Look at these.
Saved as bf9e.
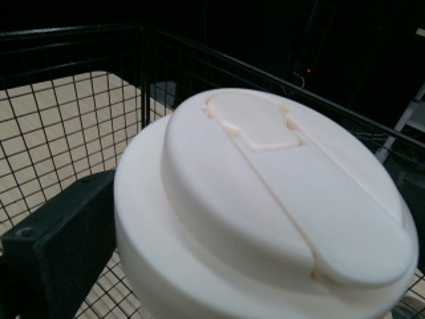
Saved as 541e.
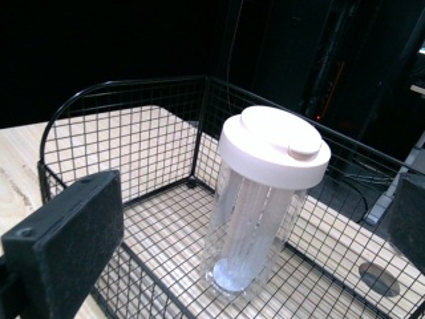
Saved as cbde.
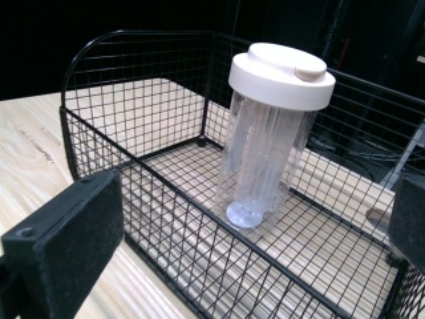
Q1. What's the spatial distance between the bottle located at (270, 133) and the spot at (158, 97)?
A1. about 41.0 cm

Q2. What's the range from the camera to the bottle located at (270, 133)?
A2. about 22.8 cm

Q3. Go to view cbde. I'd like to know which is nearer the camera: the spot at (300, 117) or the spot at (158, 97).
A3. the spot at (300, 117)

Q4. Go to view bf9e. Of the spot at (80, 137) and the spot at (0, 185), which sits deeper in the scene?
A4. the spot at (80, 137)

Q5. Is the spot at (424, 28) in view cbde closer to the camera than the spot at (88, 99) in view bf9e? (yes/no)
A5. no

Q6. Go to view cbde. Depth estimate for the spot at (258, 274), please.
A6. about 26.8 cm

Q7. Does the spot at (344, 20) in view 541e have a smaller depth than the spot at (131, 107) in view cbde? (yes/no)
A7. no

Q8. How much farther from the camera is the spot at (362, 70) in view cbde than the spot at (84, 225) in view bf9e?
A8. 138.5 cm

